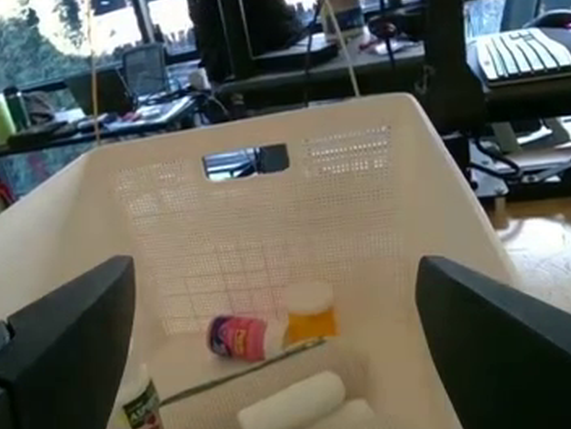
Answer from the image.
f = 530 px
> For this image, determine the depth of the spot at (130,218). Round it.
~0.51 m
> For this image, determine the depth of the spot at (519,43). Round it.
~1.17 m
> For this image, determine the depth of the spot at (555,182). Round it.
~0.71 m
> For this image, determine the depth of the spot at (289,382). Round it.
~0.41 m
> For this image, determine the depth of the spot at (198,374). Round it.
~0.49 m
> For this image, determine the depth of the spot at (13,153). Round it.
~2.07 m
